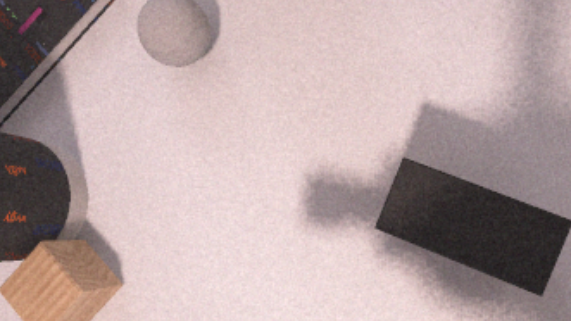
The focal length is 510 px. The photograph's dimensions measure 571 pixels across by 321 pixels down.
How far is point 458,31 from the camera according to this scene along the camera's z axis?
0.26 meters

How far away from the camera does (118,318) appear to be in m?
0.29

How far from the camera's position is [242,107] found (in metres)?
0.29

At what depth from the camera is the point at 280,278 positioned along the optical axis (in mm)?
267

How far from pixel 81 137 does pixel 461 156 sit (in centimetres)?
21.5

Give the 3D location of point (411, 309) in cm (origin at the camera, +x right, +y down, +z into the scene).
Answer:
(6.3, 7.5, 24.5)

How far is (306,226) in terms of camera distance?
26.6 cm

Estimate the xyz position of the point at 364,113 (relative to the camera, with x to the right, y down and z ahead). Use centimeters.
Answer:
(4.2, -2.4, 26.5)

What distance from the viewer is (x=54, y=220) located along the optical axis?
0.925ft

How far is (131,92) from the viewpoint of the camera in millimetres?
306

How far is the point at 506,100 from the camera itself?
0.25 metres
